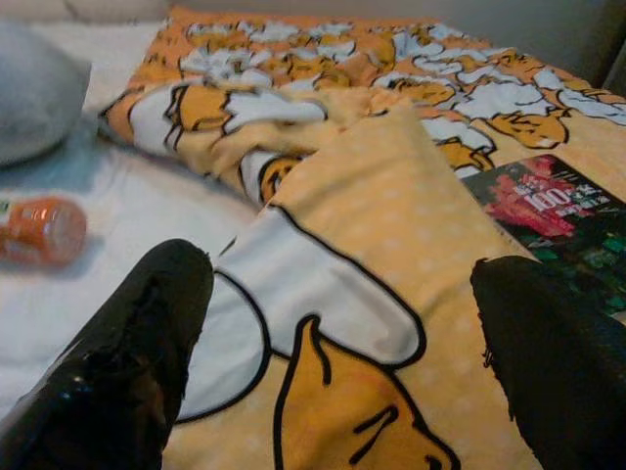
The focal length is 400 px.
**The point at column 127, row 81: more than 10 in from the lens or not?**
yes

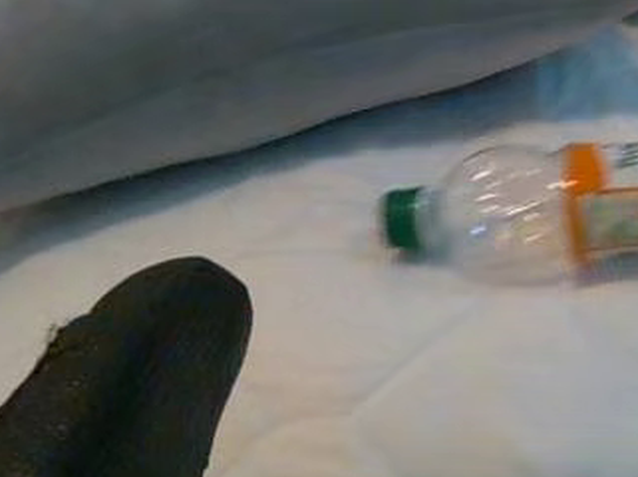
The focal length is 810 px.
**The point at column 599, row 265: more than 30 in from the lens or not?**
no

